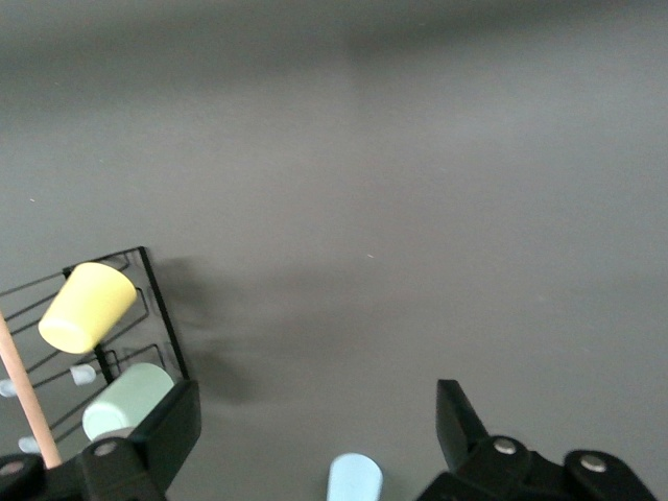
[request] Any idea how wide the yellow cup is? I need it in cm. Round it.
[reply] 7 centimeters.
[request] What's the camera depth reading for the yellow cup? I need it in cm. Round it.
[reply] 45 centimeters.
